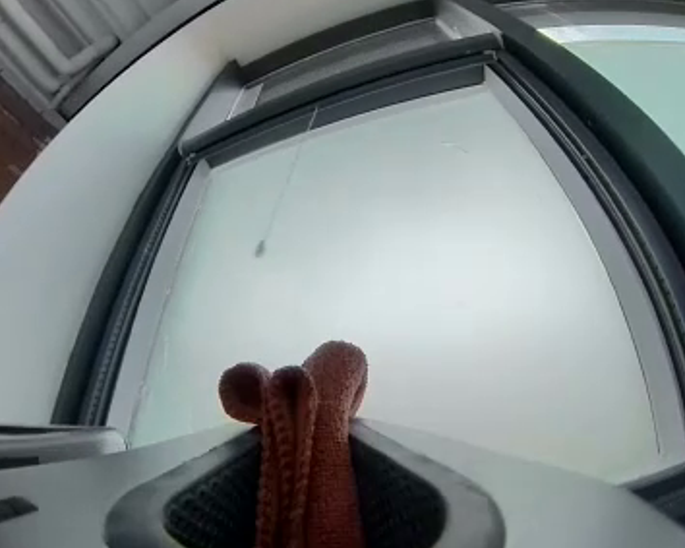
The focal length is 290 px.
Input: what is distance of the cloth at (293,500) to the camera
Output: 69 mm
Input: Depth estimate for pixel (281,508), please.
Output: 69 mm
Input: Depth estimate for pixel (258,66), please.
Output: 1143 mm
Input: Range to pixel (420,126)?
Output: 587 mm
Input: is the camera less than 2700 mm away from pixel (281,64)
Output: Yes
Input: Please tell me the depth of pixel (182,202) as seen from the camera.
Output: 665 mm
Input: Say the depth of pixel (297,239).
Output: 527 mm
